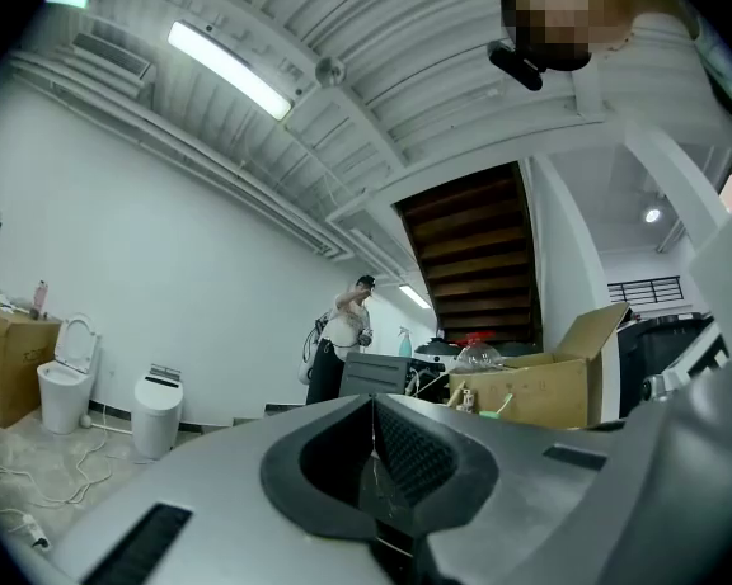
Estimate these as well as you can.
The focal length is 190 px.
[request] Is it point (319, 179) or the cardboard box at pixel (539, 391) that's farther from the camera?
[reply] point (319, 179)
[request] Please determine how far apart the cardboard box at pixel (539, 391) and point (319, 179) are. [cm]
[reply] about 256.0 centimeters
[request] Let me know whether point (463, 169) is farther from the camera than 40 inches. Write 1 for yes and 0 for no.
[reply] 1
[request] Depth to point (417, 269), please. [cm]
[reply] about 337.6 centimeters
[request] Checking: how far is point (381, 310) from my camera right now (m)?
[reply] about 3.950 meters
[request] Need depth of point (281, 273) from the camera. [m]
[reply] about 2.364 meters
